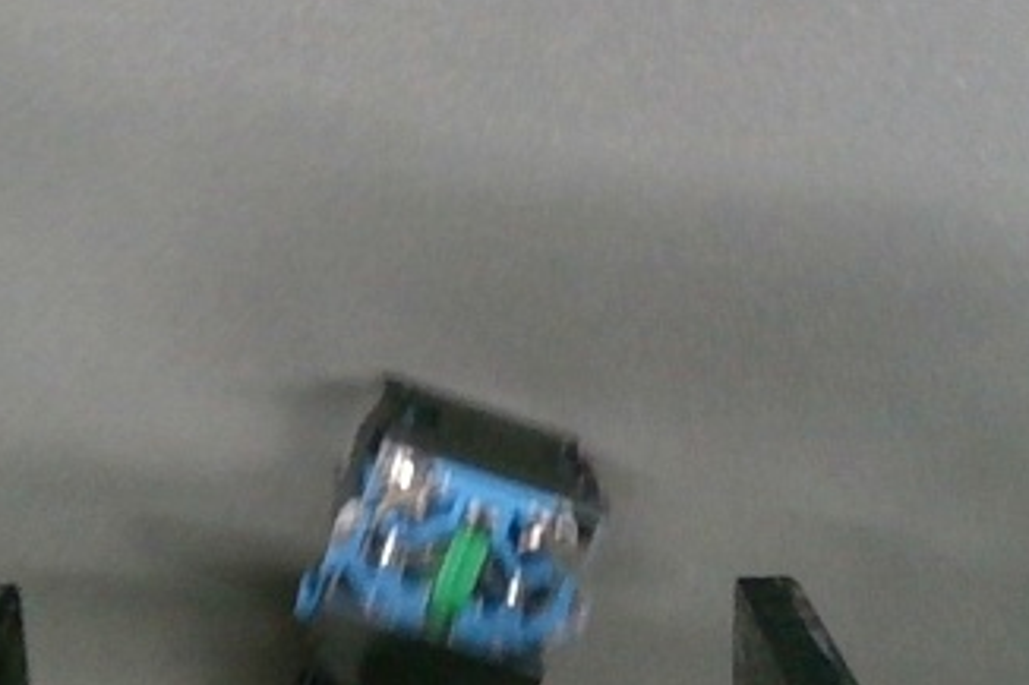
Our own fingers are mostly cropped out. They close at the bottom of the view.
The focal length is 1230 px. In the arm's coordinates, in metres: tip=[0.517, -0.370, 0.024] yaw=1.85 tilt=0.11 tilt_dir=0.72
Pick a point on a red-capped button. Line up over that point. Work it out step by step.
Red-capped button: pixel (411, 648)
Where the gripper would land: (384, 655)
Gap right in the image ≈ 0.004 m
Gap up in the image ≈ 0.001 m
Image right, in the arm's axes = (cos(yaw), sin(yaw)) = (cos(1.85), sin(1.85)) = (-0.276, 0.961)
Image up, in the arm's axes = (-sin(yaw), cos(yaw)) = (-0.961, -0.276)
Move = gap right × image right + gap up × image up = 0.004 × (-0.276, 0.961) + 0.001 × (-0.961, -0.276) = (-0.002, 0.004) m
Goal = tip + move = (0.517, -0.370) + (-0.002, 0.004) = (0.515, -0.366) m
Length of the move = √((-0.002)² + 0.004²) = 0.004 m
Lined up to begin with (within 0.02 m)? 0.004 < 0.02, so yes
